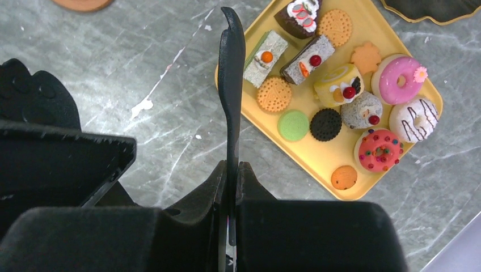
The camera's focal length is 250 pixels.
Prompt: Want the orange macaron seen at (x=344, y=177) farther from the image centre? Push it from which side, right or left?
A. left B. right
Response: A. left

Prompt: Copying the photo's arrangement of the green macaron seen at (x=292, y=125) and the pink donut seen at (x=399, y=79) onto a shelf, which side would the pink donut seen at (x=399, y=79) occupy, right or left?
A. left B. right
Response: B. right

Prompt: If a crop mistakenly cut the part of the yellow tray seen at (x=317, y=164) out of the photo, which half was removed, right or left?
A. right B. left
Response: A. right

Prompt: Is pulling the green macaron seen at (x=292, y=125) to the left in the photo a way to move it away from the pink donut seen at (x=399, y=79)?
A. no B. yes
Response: B. yes

